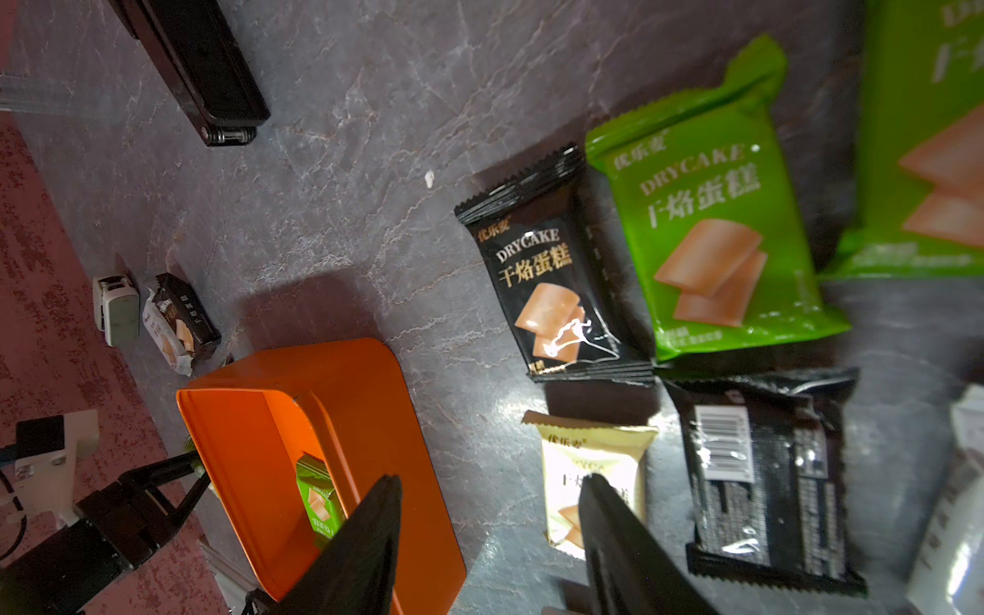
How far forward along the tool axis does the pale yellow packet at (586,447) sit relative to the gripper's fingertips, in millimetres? 44 millimetres from the fingertips.
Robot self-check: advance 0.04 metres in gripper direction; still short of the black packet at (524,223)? yes
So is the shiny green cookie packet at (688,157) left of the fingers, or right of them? For the shiny green cookie packet at (688,157), it's right.
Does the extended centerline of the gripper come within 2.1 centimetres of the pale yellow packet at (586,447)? no
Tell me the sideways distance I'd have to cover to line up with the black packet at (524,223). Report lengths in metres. 0.013 metres right, more or less.
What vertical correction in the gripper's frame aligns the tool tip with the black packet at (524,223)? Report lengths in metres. The up/down move of the end effector in its own frame that lines it up with the black packet at (524,223) is 0.054 metres up.
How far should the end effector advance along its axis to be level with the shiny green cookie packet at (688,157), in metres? The shiny green cookie packet at (688,157) is 0.046 metres ahead.
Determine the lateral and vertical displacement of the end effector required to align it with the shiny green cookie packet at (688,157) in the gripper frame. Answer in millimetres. The alignment correction needed for the shiny green cookie packet at (688,157) in the end effector's frame is 58 millimetres right and 78 millimetres up.
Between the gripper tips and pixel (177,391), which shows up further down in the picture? The gripper tips are further down in the picture.
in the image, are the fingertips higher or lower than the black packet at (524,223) The fingertips are lower in the image.
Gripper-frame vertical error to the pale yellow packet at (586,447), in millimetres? The up/down move of the end effector in its own frame that lines it up with the pale yellow packet at (586,447) is 30 millimetres down.
